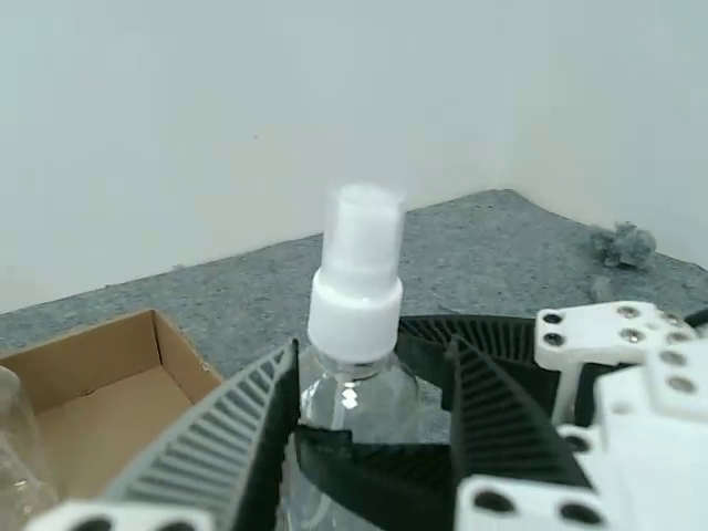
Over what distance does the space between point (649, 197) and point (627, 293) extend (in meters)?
0.179

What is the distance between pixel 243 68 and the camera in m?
0.497

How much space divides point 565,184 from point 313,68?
0.423 meters

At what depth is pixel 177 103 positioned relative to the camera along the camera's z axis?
18.55 inches

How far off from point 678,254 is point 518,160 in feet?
0.886

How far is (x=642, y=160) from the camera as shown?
2.133 feet

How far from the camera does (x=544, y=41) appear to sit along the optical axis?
0.711 m

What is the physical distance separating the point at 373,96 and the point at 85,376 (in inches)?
17.23

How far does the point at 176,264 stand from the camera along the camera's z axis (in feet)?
1.770

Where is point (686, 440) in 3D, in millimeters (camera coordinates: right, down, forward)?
(65, 34, 97)

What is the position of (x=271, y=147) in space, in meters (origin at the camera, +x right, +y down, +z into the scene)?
(-0.089, -0.132, 0.552)

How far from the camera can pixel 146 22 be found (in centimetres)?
42.8

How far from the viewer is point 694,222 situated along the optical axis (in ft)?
2.028

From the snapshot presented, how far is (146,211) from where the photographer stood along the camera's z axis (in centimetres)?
49.6

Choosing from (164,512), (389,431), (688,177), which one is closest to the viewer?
(164,512)

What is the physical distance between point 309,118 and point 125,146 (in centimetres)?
20.0

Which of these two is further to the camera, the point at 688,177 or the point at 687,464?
the point at 688,177

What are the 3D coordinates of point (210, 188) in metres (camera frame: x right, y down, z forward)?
(-0.150, -0.083, 0.528)

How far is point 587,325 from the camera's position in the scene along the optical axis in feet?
0.443

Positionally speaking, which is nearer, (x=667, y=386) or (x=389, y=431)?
(x=667, y=386)

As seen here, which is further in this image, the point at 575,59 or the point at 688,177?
the point at 575,59

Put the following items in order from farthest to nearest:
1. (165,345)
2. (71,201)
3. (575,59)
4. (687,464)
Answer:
(575,59), (71,201), (165,345), (687,464)
